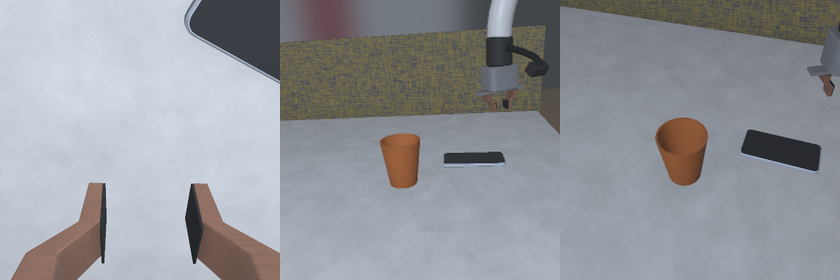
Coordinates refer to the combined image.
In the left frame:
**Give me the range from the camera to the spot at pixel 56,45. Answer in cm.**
20.1

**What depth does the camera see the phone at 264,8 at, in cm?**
18.3

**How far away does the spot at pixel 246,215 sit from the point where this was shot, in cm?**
29.3

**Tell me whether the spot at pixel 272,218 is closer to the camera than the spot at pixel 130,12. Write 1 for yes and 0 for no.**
0

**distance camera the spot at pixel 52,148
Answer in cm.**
24.7

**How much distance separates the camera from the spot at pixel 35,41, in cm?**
19.9

